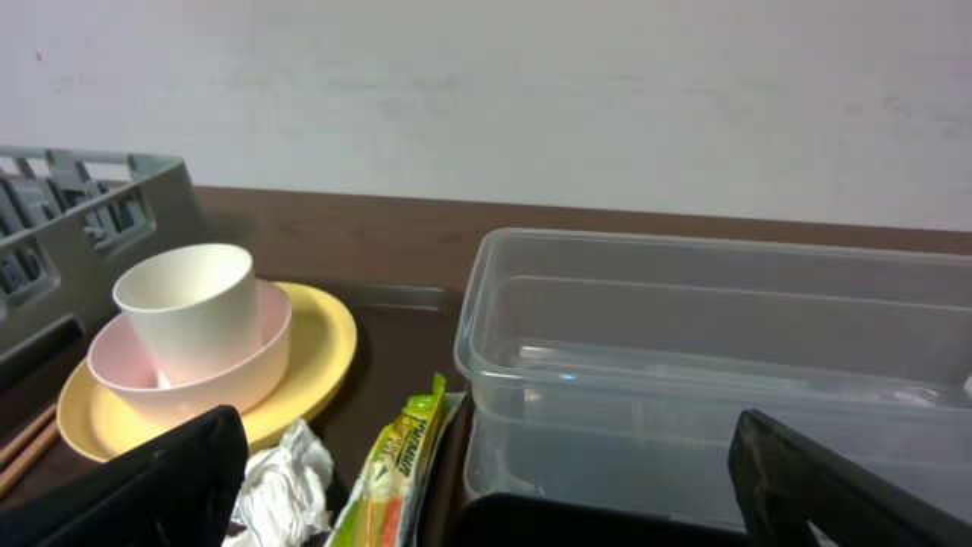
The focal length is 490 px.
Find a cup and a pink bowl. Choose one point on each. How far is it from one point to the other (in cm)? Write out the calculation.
Cup: pixel (201, 310), depth ~ 27.2 cm
Pink bowl: pixel (119, 362), depth ~ 29.9 cm
Offset in the image plane ~ 7.4 cm
Depth offset = 29.9 - 27.2 = 2.7 cm
Straight-line distance = sqrt(offset in the image plane**2 + depth offset**2) = sqrt(7.4**2 + 2.7**2) = 7.9 cm
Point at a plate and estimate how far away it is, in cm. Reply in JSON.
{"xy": [102, 427], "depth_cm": 30.2}
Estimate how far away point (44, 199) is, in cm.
50.4
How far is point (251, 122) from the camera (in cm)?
62.0
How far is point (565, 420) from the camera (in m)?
0.223
